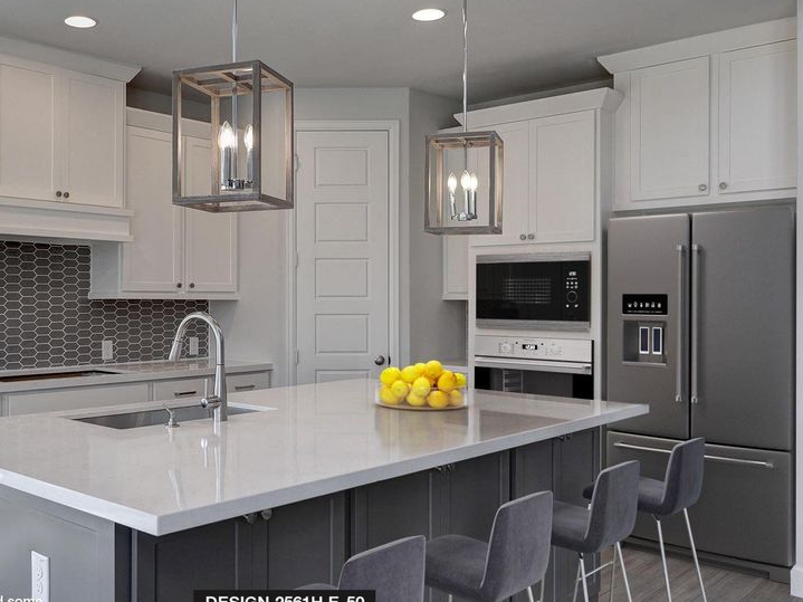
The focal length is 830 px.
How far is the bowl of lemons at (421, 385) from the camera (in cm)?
303.5
